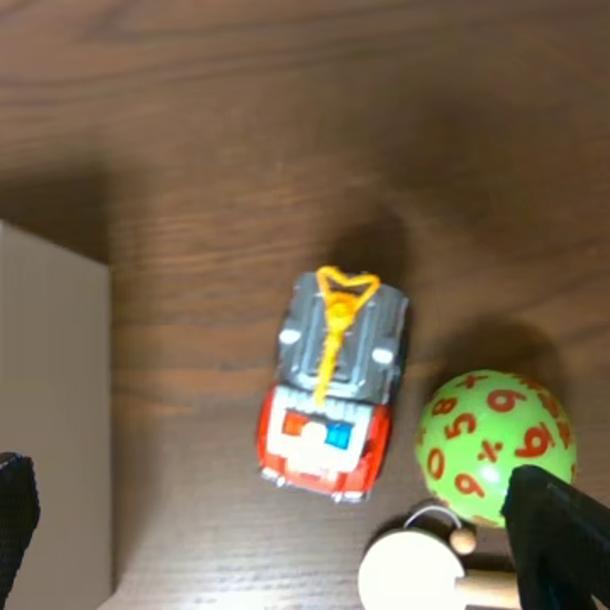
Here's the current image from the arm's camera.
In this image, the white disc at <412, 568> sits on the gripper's right.
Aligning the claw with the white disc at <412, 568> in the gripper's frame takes 7.0 cm right and 15.4 cm down.
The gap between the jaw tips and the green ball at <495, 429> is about 15.0 cm.
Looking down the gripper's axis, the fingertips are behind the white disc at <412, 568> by 11.5 cm.
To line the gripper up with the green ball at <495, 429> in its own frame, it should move 8.9 cm right and 6.3 cm down.
